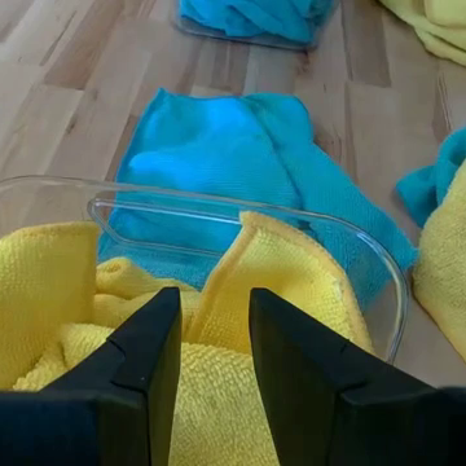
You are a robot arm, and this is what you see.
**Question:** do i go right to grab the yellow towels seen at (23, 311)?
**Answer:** No.

